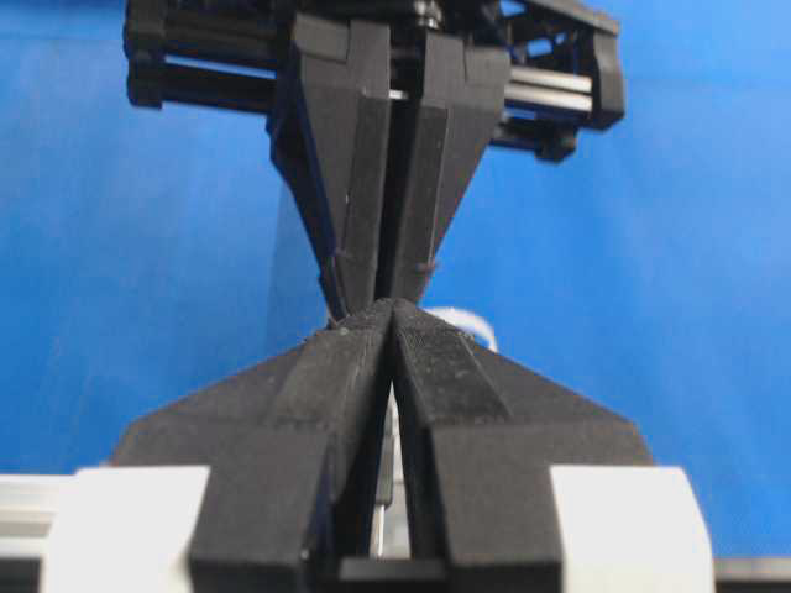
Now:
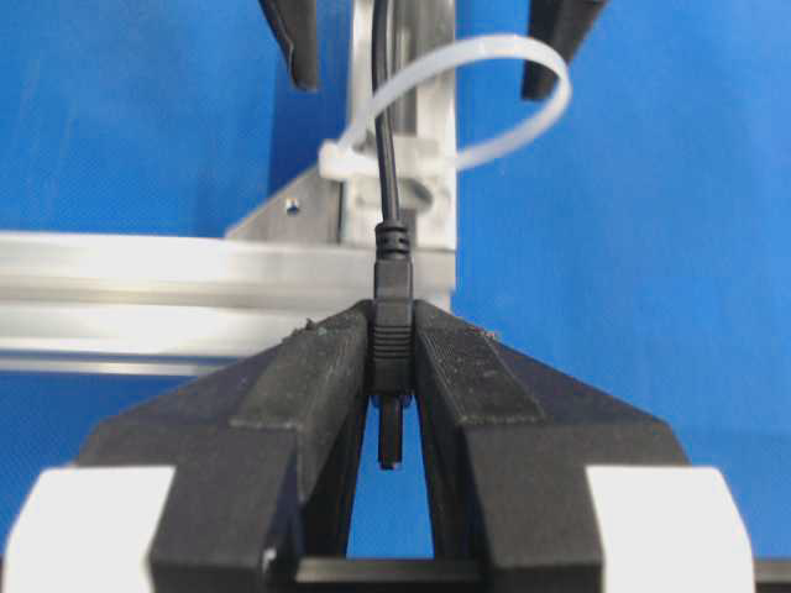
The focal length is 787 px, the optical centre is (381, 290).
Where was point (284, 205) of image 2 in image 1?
hidden
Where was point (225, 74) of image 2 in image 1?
[221, 341]
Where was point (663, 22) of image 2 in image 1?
[584, 293]
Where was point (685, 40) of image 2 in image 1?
[604, 306]
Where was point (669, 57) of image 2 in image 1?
[591, 320]
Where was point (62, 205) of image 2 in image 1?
[75, 454]
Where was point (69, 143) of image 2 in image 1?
[85, 400]
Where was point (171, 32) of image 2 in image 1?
[177, 307]
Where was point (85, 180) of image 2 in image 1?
[97, 432]
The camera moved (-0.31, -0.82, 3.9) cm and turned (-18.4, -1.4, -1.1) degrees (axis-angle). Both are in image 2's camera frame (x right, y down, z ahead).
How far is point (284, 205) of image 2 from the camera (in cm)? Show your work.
Match in image 1: hidden, so can't triangulate
Depth by eye ≈ 20.2 cm
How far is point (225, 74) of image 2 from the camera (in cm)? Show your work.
Match in image 1: (221, 341)
Lens distortion: small
Corrected for the turn = (221, 341) rotated by (18.4, 1.4, 1.1) degrees = (238, 81)
Shift in x = 238 - 225 = 13 px
Pixels from centre = 238 - 381 = -143 px
Depth = (focal length · move right - pixels from centre · move ahead) / shift = (787 · (-0.31) - (-143) · 3.9) / 13 = (-243.97 - (-557.7)) / 13 = 313.73 / 13 = 24.1 cm
